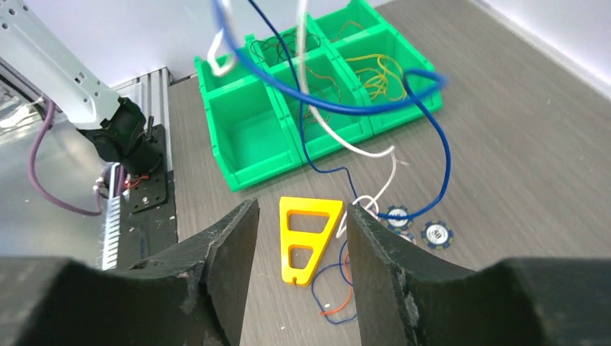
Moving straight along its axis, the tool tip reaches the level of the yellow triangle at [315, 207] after 17 cm.
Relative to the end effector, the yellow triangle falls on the right.
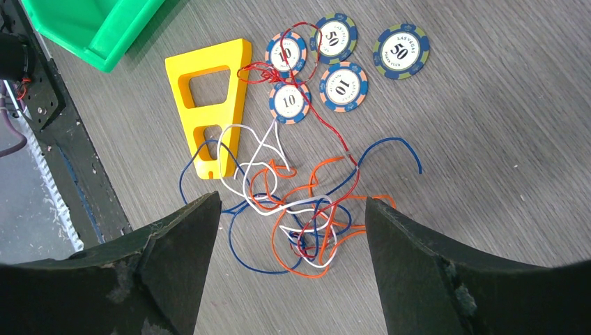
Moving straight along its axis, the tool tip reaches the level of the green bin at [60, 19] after 23 cm.
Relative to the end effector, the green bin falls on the left.
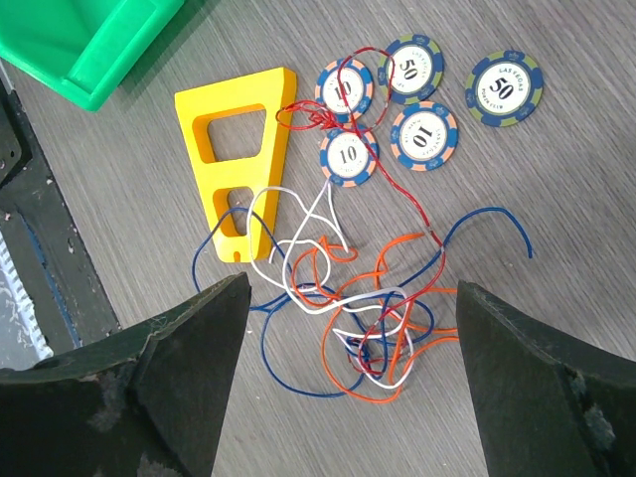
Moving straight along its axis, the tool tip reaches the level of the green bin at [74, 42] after 26 cm.
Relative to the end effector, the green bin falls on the left.
